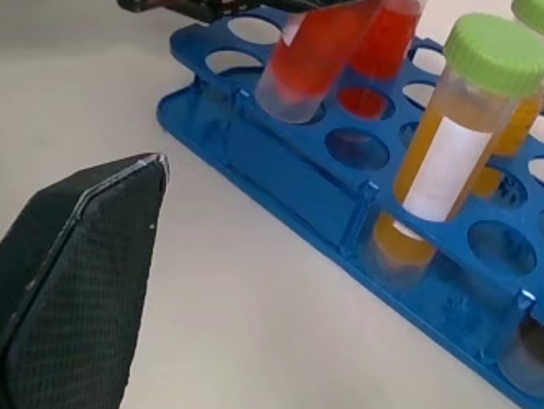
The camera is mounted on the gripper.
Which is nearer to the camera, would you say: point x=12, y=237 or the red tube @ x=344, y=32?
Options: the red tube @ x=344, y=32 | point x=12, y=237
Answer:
point x=12, y=237
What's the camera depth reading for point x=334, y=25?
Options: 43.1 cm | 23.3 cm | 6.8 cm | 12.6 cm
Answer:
23.3 cm
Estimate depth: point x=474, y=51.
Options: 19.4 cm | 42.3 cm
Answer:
19.4 cm
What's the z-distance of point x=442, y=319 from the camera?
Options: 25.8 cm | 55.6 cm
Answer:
25.8 cm
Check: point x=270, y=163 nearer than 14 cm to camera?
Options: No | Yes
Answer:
No
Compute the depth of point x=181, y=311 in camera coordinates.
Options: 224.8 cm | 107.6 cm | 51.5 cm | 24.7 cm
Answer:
24.7 cm
